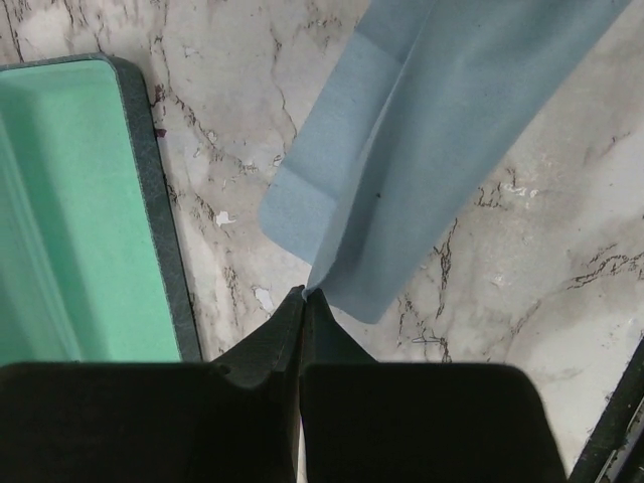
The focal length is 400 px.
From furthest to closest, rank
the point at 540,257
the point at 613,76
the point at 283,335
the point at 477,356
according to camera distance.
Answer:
the point at 477,356, the point at 540,257, the point at 613,76, the point at 283,335

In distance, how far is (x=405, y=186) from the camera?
15.0 centimetres

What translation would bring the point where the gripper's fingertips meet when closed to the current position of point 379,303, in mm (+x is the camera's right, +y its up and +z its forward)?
(30, -6, 19)

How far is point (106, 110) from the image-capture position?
0.549 feet

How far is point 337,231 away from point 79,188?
0.125m

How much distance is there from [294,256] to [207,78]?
80 mm

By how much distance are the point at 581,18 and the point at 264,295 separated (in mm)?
156

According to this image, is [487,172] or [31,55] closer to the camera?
[487,172]

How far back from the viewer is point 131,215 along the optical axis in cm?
18.3

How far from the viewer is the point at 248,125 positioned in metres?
0.158

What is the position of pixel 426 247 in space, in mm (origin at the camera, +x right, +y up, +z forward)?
(40, 0, 156)

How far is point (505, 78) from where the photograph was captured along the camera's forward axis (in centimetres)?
13.0

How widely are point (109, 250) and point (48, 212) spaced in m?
0.031

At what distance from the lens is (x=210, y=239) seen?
18.1cm

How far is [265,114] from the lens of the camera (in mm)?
155

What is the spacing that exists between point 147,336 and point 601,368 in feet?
0.692

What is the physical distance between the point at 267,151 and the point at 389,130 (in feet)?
0.164

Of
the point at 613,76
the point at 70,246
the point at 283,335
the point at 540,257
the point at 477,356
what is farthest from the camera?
the point at 70,246

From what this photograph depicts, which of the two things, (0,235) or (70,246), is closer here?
(0,235)

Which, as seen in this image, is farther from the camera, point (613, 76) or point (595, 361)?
point (595, 361)

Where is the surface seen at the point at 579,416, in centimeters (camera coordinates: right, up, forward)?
(10.9, -7.3, 16.8)

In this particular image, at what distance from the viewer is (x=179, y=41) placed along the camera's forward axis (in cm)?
15.3

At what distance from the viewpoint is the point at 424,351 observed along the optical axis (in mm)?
175

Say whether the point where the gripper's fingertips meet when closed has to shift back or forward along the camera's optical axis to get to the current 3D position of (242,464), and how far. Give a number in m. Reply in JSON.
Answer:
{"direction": "back", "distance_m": 0.096}

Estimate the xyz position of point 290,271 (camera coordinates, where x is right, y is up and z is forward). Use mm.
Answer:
(-16, -11, 177)

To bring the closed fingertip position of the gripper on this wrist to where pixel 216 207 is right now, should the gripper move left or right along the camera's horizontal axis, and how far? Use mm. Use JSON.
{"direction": "left", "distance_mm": 41}

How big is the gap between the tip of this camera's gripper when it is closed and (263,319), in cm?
4.9
